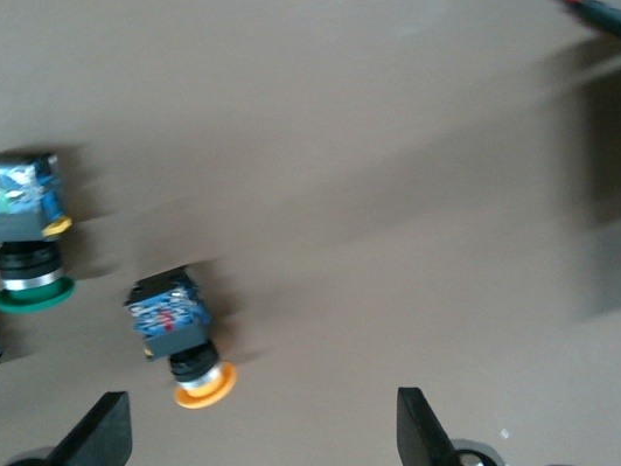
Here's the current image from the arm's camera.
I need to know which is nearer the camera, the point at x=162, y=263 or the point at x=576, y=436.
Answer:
The point at x=162, y=263.
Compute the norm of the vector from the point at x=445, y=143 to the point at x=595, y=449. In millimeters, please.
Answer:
306 millimetres.
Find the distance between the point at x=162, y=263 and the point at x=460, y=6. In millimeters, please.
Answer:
214 millimetres.
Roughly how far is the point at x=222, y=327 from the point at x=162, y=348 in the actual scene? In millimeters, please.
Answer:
44 millimetres.
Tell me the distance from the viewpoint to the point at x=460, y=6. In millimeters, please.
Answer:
230 millimetres.
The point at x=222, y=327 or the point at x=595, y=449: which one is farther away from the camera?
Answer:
The point at x=595, y=449.
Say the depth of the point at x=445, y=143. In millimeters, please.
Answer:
258 millimetres.
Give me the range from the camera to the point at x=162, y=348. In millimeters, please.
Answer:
253 millimetres.
